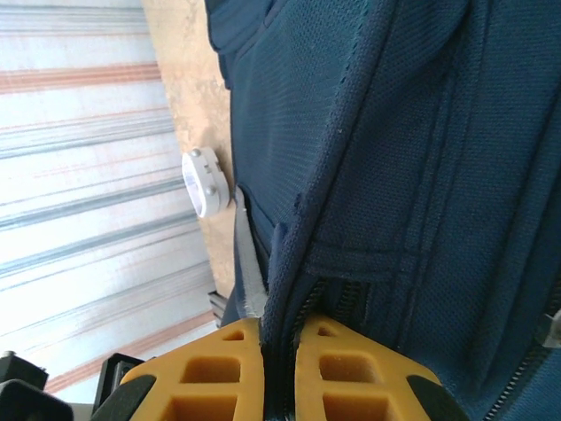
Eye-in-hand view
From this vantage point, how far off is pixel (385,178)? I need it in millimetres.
74 millimetres
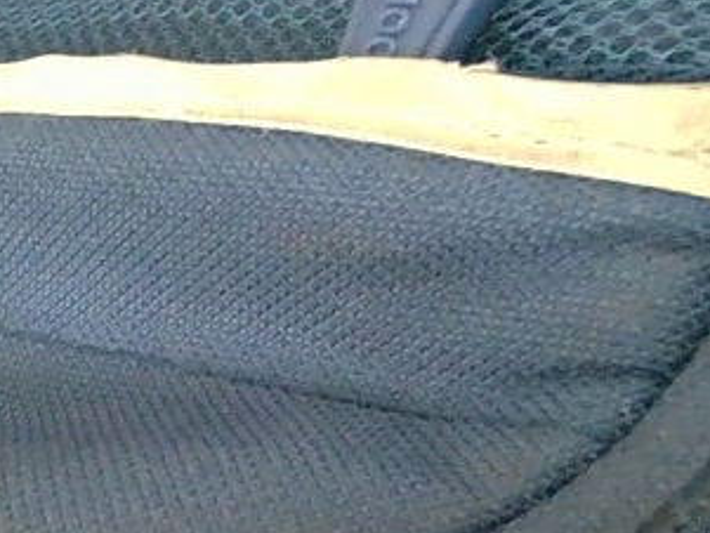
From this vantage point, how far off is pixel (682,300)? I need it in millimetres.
72 millimetres
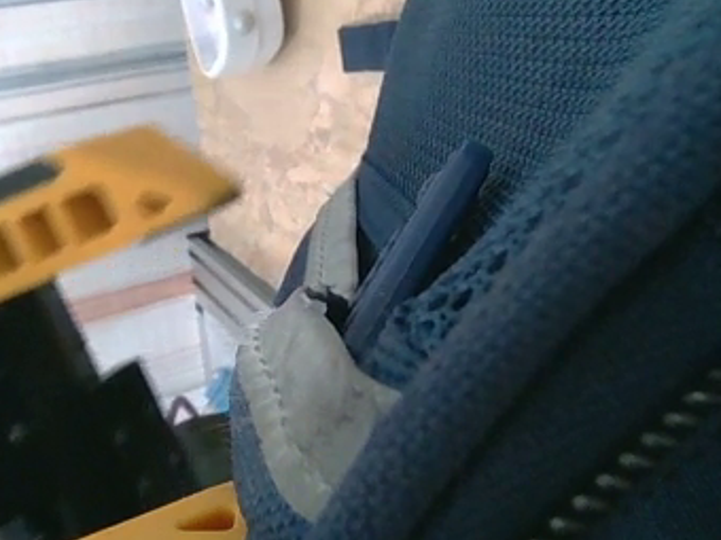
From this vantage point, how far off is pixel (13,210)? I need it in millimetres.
178 millimetres
